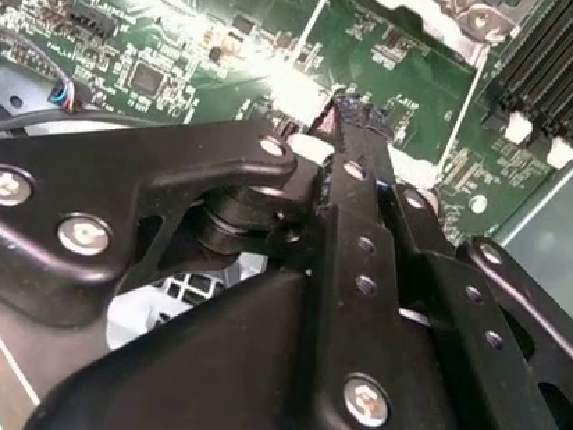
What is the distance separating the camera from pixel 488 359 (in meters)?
0.08

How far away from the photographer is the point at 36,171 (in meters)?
0.08

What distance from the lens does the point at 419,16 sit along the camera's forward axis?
0.636 ft

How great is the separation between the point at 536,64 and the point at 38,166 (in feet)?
0.59

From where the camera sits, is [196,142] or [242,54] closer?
[196,142]

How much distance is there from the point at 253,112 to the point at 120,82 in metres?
0.05

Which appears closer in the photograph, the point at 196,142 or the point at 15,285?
the point at 15,285

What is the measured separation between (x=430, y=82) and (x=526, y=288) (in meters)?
0.12

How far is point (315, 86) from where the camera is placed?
0.698 ft

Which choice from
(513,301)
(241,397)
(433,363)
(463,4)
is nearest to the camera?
(241,397)

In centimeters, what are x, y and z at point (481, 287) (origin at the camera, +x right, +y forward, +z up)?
(3.5, 9.9, -1.3)

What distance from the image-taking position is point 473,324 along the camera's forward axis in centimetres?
8.7

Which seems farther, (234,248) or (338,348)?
(234,248)

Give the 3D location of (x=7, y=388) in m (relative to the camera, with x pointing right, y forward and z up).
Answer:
(-0.031, 0.064, -0.019)

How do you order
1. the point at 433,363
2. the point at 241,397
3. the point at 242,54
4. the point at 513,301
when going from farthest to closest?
the point at 242,54, the point at 513,301, the point at 433,363, the point at 241,397

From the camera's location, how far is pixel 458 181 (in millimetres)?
231

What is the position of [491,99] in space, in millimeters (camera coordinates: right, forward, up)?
(79, 207, 45)

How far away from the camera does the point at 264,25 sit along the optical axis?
0.659ft

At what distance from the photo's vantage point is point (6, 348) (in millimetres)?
64

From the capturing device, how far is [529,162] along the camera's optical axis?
22.3cm

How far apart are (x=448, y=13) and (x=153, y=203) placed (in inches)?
5.51
